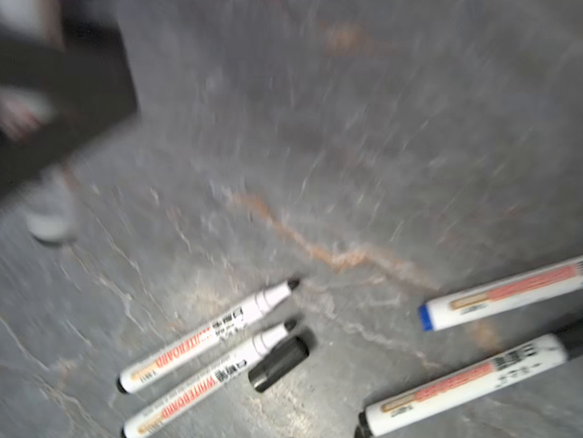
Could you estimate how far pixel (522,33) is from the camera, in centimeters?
18.8 cm.
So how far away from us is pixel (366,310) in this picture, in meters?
0.205 m.
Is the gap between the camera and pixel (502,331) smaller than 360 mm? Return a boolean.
True
